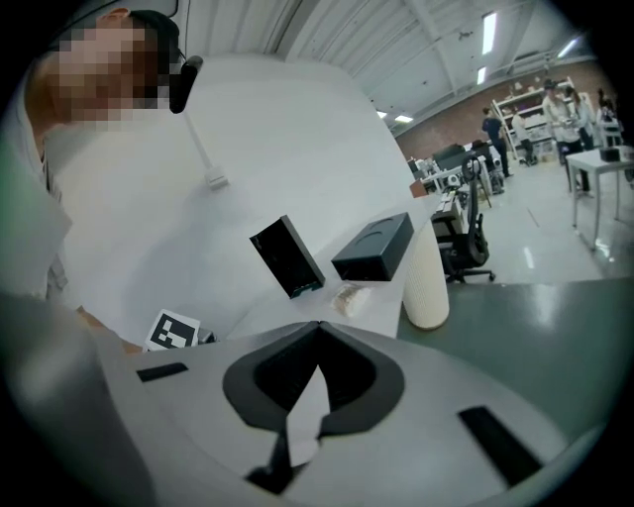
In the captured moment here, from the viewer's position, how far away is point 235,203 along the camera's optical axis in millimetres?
625

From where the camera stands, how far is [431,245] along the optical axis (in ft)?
2.038

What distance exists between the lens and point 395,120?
3.285 meters

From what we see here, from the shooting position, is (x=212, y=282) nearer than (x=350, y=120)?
Yes

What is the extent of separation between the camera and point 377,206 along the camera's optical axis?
1.132 metres

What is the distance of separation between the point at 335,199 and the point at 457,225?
50.64 inches

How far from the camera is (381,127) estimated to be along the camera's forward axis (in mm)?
1368

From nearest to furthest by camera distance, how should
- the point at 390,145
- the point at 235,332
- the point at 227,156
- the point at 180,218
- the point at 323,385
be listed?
the point at 323,385, the point at 235,332, the point at 180,218, the point at 227,156, the point at 390,145

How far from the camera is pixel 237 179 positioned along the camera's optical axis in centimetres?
63.1

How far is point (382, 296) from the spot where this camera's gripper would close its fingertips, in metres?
0.215

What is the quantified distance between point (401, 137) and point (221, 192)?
584.6 centimetres

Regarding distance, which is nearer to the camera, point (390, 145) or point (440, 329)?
point (440, 329)

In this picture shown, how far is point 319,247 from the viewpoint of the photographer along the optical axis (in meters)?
0.831

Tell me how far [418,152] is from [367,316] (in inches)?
222.53

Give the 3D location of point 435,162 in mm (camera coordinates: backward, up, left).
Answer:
(-2522, 1930, -2579)

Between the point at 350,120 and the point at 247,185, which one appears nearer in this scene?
the point at 247,185

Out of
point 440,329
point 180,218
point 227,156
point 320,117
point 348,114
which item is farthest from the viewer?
point 348,114

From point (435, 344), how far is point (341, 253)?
0.867 metres

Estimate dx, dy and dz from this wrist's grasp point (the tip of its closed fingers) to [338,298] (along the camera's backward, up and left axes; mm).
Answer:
(-201, -50, -49)

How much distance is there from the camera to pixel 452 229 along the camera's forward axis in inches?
47.43

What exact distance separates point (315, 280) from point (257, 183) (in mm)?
560

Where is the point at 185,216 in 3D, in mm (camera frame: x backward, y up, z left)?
(-513, 146, 571)

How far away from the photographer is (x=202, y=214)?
551 mm

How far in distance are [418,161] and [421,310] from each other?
12.743 ft

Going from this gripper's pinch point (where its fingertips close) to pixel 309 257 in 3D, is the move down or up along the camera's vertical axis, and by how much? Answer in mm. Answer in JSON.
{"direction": "up", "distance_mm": 30}

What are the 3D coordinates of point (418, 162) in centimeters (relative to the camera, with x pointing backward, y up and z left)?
(-297.4, 215.5, -246.5)

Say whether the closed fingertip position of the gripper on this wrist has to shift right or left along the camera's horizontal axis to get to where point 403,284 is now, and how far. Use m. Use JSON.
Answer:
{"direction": "right", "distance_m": 0.175}
